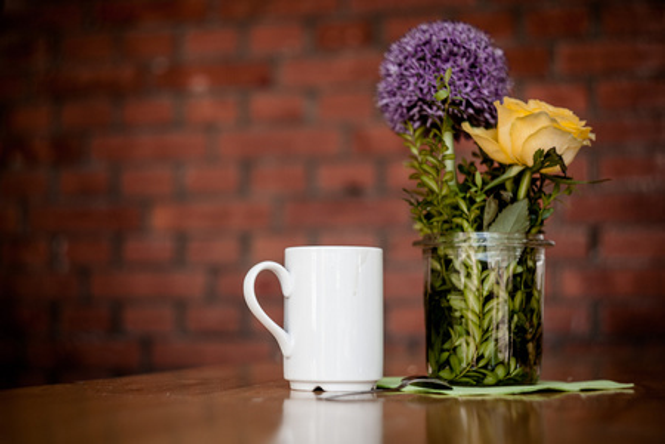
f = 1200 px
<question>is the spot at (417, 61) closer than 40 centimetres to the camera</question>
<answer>No.</answer>
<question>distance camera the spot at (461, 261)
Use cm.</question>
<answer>84.1 centimetres.</answer>
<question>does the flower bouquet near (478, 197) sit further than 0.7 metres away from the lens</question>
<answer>Yes.</answer>
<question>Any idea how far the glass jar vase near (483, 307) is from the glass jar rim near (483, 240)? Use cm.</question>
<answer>4.6 centimetres.</answer>
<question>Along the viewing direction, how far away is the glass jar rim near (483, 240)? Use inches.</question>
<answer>32.9 inches.</answer>
